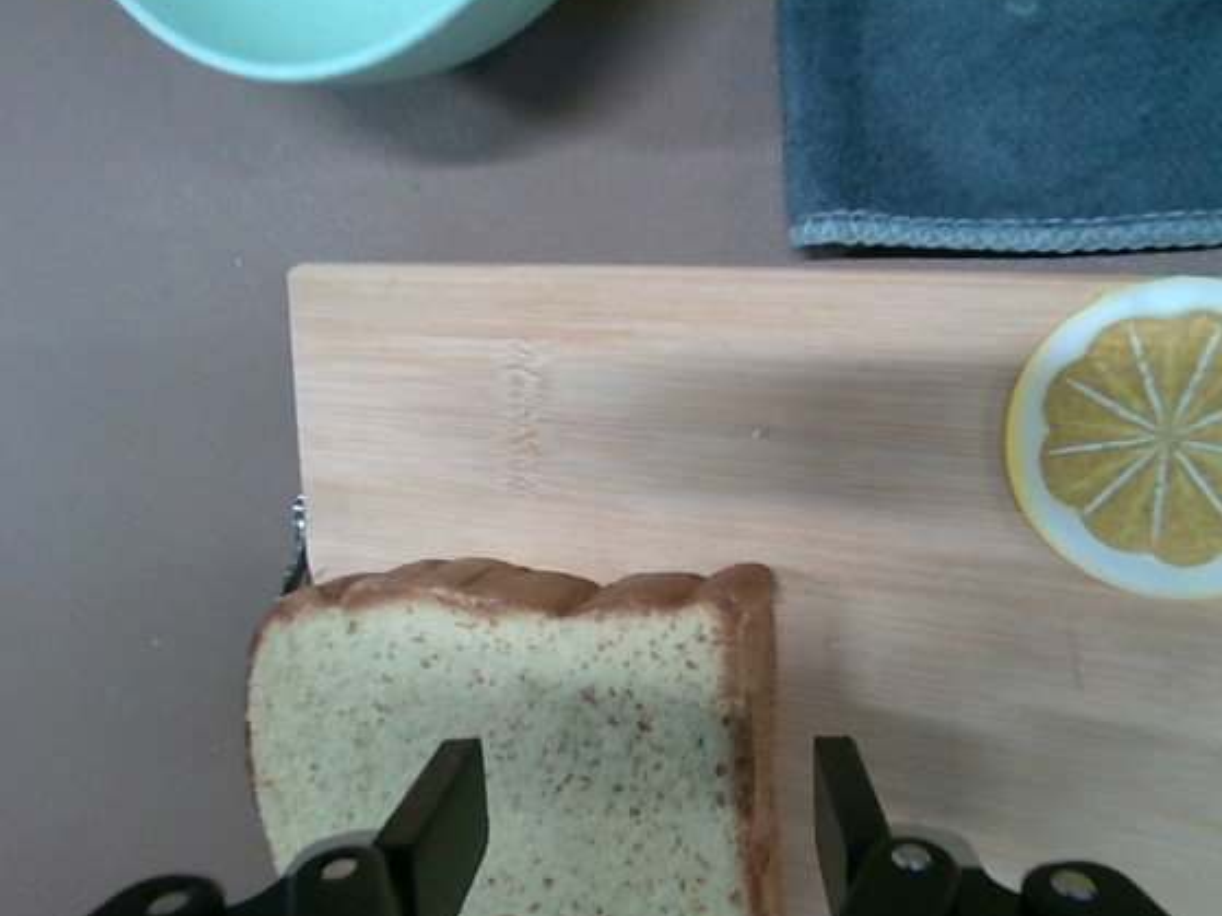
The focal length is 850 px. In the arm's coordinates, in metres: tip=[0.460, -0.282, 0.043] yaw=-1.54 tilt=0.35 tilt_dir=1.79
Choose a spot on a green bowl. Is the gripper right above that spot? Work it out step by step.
Green bowl: pixel (294, 9)
Spot straight below the gripper: (681, 727)
Gap right in the image ~ -0.087 m
Gap up in the image ~ 0.153 m
Image right, in the arm's axes = (cos(yaw), sin(yaw)) = (cos(-1.54), sin(-1.54)) = (0.031, -1.000)
Image up, in the arm's axes = (-sin(yaw), cos(yaw)) = (1.000, 0.031)
Move = gap right * image right + gap up * image up = -0.087 * (0.031, -1.000) + 0.153 * (1.000, 0.031) = (0.150, 0.092) m
Target = tip + move = (0.460, -0.282) + (0.150, 0.092) = (0.610, -0.190) m
Distance to move = sqrt(0.150**2 + 0.092**2) = 0.176 m
Lined up (within 0.02 m)? 0.176 >= 0.02, so no
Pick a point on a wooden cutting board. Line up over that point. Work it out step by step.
Wooden cutting board: pixel (600, 425)
Spot straight below the gripper: (681, 727)
Gap right in the image ~ -0.025 m
Gap up in the image ~ 0.062 m
Image right, in the arm's axes = (cos(yaw), sin(yaw)) = (cos(-1.54), sin(-1.54)) = (0.031, -1.000)
Image up, in the arm's axes = (-sin(yaw), cos(yaw)) = (1.000, 0.031)
Move = gap right * image right + gap up * image up = -0.025 * (0.031, -1.000) + 0.062 * (1.000, 0.031) = (0.061, 0.027) m
Target = tip + move = (0.460, -0.282) + (0.061, 0.027) = (0.521, -0.255) m
Distance to move = sqrt(0.061**2 + 0.027**2) = 0.067 m
Already lined up (within 0.02 m)? 0.067 >= 0.02, so no
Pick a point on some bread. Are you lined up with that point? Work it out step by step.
Bread: pixel (619, 700)
Spot straight below the gripper: (681, 727)
Gap right in the image ~ -0.015 m
Gap up in the image ~ 0.004 m
Image right, in the arm's axes = (cos(yaw), sin(yaw)) = (cos(-1.54), sin(-1.54)) = (0.031, -1.000)
Image up, in the arm's axes = (-sin(yaw), cos(yaw)) = (1.000, 0.031)
Move = gap right * image right + gap up * image up = -0.015 * (0.031, -1.000) + 0.004 * (1.000, 0.031) = (0.004, 0.015) m
Target = tip + move = (0.460, -0.282) + (0.004, 0.015) = (0.464, -0.267) m
Distance to move = sqrt(0.004**2 + 0.015**2) = 0.016 m
Lined up (within 0.02 m)? 0.016 < 0.02, so yes
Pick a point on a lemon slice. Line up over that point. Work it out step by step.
Lemon slice: pixel (1188, 427)
Spot straight below the gripper: (681, 727)
Gap right in the image ~ 0.092 m
Gap up in the image ~ 0.066 m
Image right, in the arm's axes = (cos(yaw), sin(yaw)) = (cos(-1.54), sin(-1.54)) = (0.031, -1.000)
Image up, in the arm's axes = (-sin(yaw), cos(yaw)) = (1.000, 0.031)
Move = gap right * image right + gap up * image up = 0.092 * (0.031, -1.000) + 0.066 * (1.000, 0.031) = (0.069, -0.090) m
Target = tip + move = (0.460, -0.282) + (0.069, -0.090) = (0.529, -0.372) m
Distance to move = sqrt(0.069**2 + (-0.090)**2) = 0.113 m
Already lined up (within 0.02 m)? 0.113 >= 0.02, so no
